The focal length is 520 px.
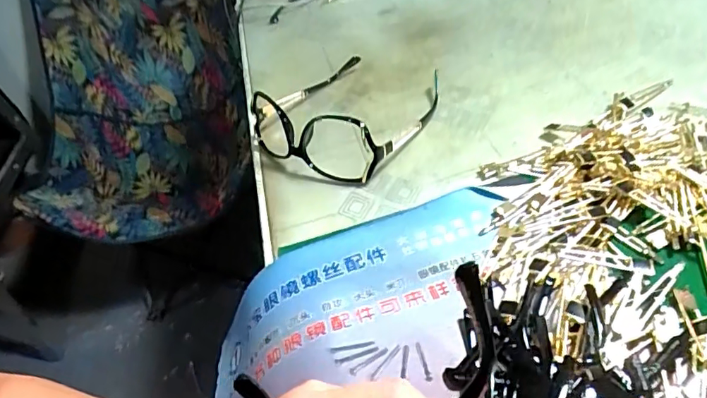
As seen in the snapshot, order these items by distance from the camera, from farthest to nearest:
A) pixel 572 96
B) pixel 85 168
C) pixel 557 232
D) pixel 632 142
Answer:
pixel 85 168, pixel 572 96, pixel 632 142, pixel 557 232

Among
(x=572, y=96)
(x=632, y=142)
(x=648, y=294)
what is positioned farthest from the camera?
(x=572, y=96)

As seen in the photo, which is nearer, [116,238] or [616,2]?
[616,2]

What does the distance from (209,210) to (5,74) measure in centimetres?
87.3

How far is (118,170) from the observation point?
1276 millimetres

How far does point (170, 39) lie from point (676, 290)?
4.278 ft

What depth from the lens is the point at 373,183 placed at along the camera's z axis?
421mm

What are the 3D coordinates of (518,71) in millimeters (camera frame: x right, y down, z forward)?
(159, -123, 503)

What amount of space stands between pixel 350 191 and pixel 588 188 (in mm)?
176

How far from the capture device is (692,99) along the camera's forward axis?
0.415m

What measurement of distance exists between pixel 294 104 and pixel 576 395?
0.377m

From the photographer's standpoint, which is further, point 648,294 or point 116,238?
point 116,238

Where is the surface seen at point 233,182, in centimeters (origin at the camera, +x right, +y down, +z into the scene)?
(-25.3, -3.5, 109.6)

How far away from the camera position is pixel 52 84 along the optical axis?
1.307 m

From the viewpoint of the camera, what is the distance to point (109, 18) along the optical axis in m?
1.311

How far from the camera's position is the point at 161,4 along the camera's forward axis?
131.7cm

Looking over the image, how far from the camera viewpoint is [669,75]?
0.449 meters

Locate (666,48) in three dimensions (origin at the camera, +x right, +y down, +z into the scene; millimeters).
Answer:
(292, -140, 485)

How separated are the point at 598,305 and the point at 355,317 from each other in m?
0.140

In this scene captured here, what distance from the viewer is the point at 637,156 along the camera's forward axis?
367mm

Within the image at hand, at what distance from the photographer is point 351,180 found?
0.421 meters

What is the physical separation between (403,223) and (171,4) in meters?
1.170

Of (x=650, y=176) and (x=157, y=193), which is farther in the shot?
(x=157, y=193)
